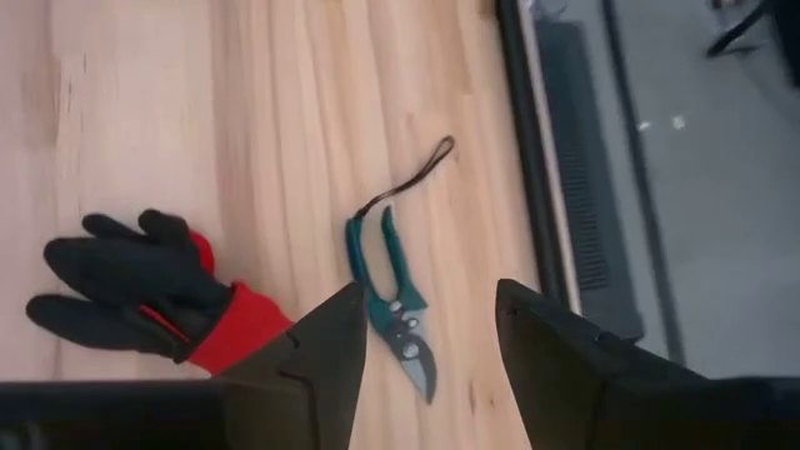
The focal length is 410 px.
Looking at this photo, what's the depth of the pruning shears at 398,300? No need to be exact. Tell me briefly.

34 cm, roughly.

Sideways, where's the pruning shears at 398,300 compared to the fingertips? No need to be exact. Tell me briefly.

Roughly 1 cm left.

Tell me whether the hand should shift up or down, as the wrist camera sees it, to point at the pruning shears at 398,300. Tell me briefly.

Down, in the camera frame.

